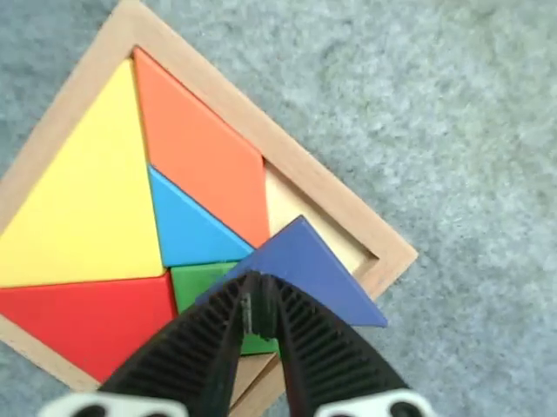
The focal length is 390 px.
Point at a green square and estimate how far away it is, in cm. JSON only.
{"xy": [192, 280], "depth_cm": 13.3}
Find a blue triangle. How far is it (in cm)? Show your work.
Location: (194, 238)
Edges: (161, 256), (202, 207)
Size in pixels = sqrt((202 - 161)^2 + (256 - 207)^2) = 64 px
Real size: about 2.2 cm
Depth = focal length * real size / size in pixels = 390 * 2.2 / 64 = 13.4 cm
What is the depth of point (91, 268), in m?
0.132
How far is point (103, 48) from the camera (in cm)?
11.7
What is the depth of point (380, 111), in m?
0.130
